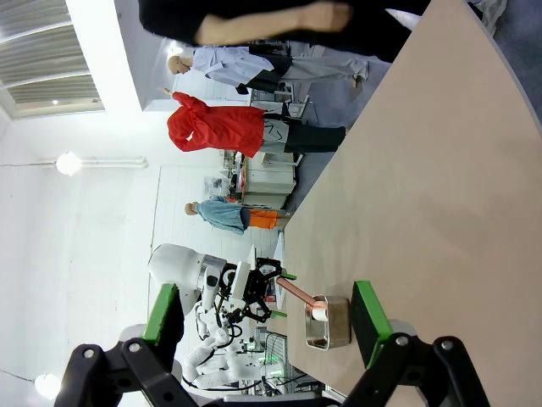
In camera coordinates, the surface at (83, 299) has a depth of 391 cm.
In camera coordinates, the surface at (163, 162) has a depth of 499 cm.
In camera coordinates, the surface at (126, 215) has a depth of 461 cm.
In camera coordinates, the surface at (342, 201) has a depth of 71 cm.
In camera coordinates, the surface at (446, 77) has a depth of 34 cm.
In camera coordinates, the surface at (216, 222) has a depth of 441 cm.
